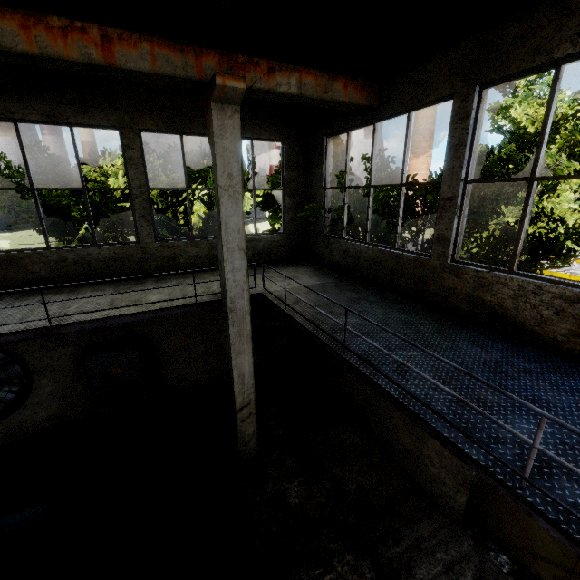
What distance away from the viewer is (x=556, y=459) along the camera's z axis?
6.18ft

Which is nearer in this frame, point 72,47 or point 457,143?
point 72,47

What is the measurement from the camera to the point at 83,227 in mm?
18391

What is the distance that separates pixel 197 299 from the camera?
19.9 ft

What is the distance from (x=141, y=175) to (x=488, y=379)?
7.87 metres

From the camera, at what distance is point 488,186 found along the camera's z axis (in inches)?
292

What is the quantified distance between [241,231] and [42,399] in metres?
6.89

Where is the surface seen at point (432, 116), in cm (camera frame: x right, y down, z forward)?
(2912, -3540, 5916)

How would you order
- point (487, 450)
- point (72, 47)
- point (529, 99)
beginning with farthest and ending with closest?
point (529, 99) > point (72, 47) > point (487, 450)

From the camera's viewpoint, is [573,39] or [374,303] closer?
[573,39]

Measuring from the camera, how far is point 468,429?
2660mm

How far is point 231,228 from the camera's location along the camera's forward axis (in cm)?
529

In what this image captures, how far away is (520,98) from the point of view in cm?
939

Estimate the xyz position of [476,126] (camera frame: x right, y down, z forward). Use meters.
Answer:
(2.81, -2.47, 4.38)

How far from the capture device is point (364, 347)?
161 inches

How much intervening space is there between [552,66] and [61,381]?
36.3ft

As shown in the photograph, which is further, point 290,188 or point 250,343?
point 290,188

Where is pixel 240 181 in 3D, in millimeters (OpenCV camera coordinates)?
(-875, -1918, 5137)

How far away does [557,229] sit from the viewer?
336 inches

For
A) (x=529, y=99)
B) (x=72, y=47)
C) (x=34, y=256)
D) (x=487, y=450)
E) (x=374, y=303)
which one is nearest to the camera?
(x=487, y=450)

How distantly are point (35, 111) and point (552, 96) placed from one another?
8.78 metres

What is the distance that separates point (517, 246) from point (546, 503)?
330 centimetres

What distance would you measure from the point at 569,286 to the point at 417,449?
177 inches
